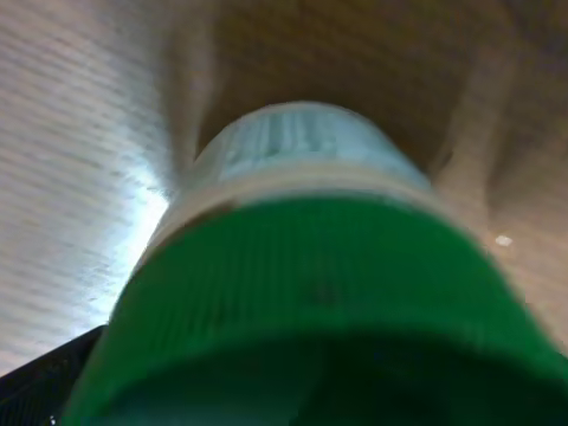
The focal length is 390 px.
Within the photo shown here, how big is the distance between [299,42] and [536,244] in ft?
0.331

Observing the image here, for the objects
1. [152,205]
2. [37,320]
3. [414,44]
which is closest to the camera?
[414,44]

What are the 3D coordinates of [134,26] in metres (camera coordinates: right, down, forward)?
(-0.036, -0.045, 0.094)

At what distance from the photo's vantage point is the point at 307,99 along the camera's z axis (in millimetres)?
102

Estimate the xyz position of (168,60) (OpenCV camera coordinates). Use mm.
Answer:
(-29, -38, 98)

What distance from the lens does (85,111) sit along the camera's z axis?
0.104 m

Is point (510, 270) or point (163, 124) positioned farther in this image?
point (510, 270)

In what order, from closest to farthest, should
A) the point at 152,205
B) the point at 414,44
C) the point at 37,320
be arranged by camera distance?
the point at 414,44, the point at 152,205, the point at 37,320

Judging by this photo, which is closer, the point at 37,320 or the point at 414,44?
the point at 414,44

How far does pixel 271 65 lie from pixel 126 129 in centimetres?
4.3

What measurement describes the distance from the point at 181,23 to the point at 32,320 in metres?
0.113

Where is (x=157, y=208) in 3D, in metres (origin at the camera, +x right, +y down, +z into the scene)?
(-0.038, -0.001, 0.117)

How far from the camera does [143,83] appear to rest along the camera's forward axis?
10.0 cm

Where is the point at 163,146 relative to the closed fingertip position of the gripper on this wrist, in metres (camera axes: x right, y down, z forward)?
(-0.036, -0.052, 0.013)

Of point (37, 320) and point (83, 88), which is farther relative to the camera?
point (37, 320)

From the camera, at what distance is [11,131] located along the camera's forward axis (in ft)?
0.348

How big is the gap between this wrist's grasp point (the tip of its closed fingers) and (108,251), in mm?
69

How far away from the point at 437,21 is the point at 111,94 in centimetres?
8.5

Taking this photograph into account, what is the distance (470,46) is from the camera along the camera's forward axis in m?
0.096

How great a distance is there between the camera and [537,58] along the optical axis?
0.097 metres

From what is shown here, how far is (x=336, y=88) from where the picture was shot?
101mm

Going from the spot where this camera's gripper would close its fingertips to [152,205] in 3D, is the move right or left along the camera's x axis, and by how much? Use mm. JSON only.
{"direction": "left", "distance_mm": 43}

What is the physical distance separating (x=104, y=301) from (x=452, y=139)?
0.123m

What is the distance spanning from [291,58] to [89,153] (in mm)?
62

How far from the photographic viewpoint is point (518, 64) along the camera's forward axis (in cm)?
9.8

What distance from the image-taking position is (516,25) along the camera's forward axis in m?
0.094
